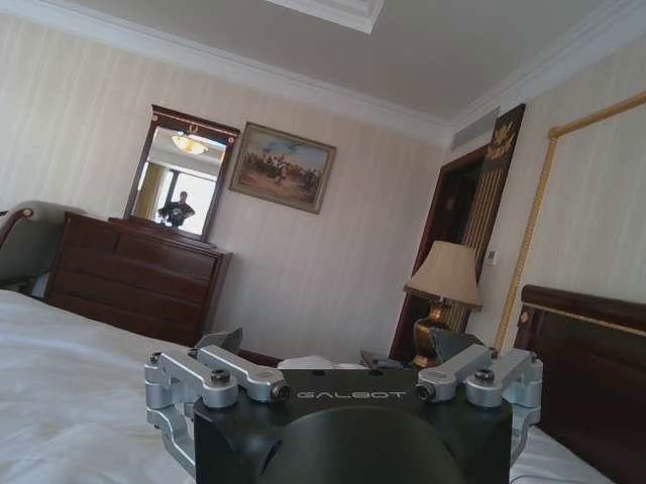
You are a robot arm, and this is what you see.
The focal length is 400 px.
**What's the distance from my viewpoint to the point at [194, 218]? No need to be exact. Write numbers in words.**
three hundred thirty-six centimetres

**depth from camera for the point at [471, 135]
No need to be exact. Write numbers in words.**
three hundred eight centimetres

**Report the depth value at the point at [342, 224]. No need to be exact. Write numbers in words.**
three hundred fifty centimetres

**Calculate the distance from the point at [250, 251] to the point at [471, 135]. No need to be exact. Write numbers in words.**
two hundred four centimetres

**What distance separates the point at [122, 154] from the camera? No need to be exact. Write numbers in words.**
three hundred thirty-four centimetres

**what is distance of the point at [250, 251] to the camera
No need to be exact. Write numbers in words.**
three hundred forty-four centimetres

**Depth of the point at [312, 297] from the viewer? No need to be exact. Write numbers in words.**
three hundred forty-nine centimetres

